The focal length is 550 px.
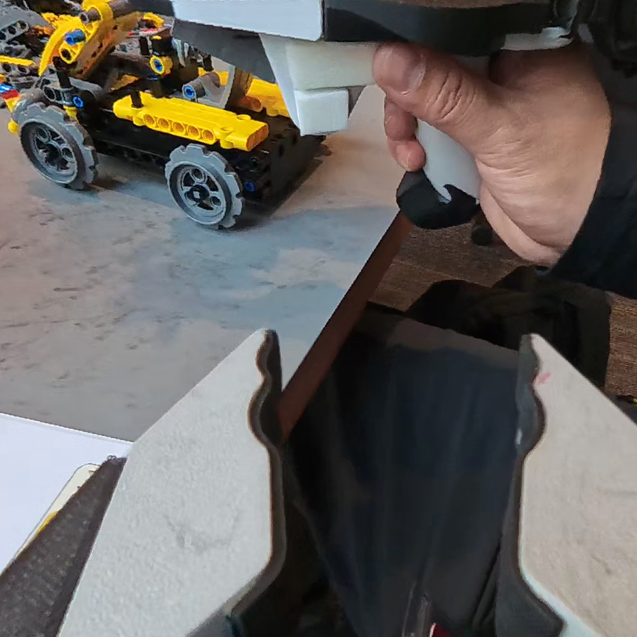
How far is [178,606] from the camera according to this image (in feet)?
0.22

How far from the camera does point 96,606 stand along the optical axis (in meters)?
0.07

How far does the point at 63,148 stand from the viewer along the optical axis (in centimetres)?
30.4

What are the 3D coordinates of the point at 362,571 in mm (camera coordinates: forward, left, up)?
(249, -22, -123)

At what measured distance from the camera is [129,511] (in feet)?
0.27

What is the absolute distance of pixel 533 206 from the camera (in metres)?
0.23

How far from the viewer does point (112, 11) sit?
0.999 ft

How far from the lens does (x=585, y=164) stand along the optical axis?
220mm

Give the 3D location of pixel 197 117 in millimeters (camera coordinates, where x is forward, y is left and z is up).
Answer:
(297, 55, 95)

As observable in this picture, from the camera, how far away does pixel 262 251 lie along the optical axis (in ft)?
0.93

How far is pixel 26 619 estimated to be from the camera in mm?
68
